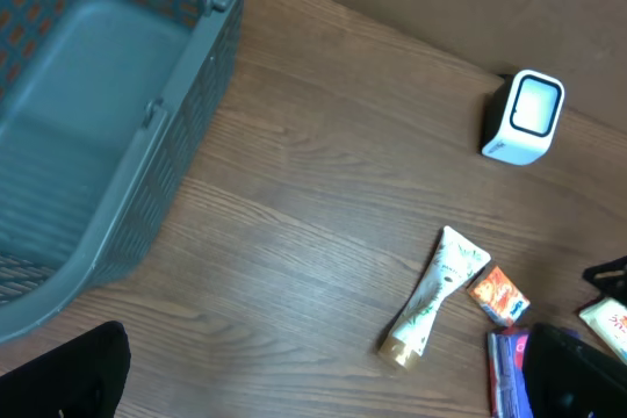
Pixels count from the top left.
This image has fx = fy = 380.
Operator: How broad is the orange box? (Unit: millimeters) A rough figure will do.
Robot: About 75 millimeters.
Operator: Estimate the distance between the camera and the orange box. (Unit: millimeters) A rough figure will do.
Robot: About 536 millimeters.
Operator: At what distance from the camera does the tube appear? (Unit: millimeters) A rough figure will do.
Robot: About 529 millimeters.
